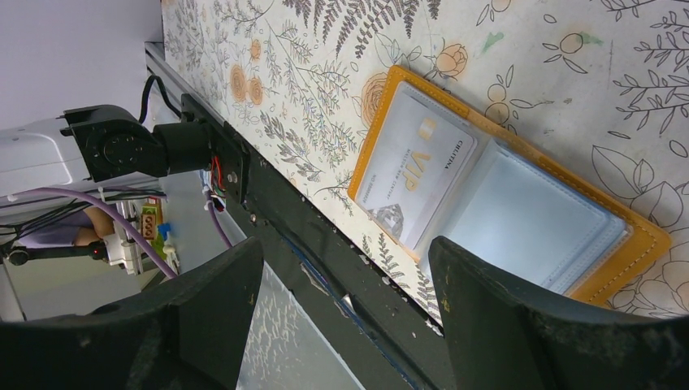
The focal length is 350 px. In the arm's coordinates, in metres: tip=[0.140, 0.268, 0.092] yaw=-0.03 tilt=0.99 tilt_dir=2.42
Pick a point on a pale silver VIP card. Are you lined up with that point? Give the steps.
Pale silver VIP card: pixel (424, 148)
Going straight down, the gripper lands at: (450, 204)
Error right in the picture ≈ -0.020 m
Error up in the picture ≈ 0.028 m
Picture right, in the arm's axes = (cos(yaw), sin(yaw)) = (cos(-0.03), sin(-0.03)) = (1.000, -0.030)
Picture up, in the arm's axes = (-sin(yaw), cos(yaw)) = (0.030, 1.000)
Move = error right · picture right + error up · picture up = -0.020 · (1.000, -0.030) + 0.028 · (0.030, 1.000) = (-0.019, 0.029) m
New position = tip + move = (0.140, 0.268) + (-0.019, 0.029) = (0.121, 0.297) m
Distance to move = √((-0.019)² + 0.029²) = 0.035 m
Lined up (within 0.02 m)? 0.035 ≥ 0.02, so no
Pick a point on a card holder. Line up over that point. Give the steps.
Card holder: pixel (630, 247)
Going straight down, the gripper lands at: (450, 204)
Error right in the picture ≈ 0.080 m
Error up in the picture ≈ 0.000 m
Picture right, in the arm's axes = (cos(yaw), sin(yaw)) = (cos(-0.03), sin(-0.03)) = (1.000, -0.030)
Picture up, in the arm's axes = (-sin(yaw), cos(yaw)) = (0.030, 1.000)
Move = error right · picture right + error up · picture up = 0.080 · (1.000, -0.030) + 0.000 · (0.030, 1.000) = (0.080, -0.002) m
New position = tip + move = (0.140, 0.268) + (0.080, -0.002) = (0.220, 0.266) m
Distance to move = √(0.080² + (-0.002)²) = 0.080 m
Lined up before moving (within 0.02 m)? 0.080 ≥ 0.02, so no
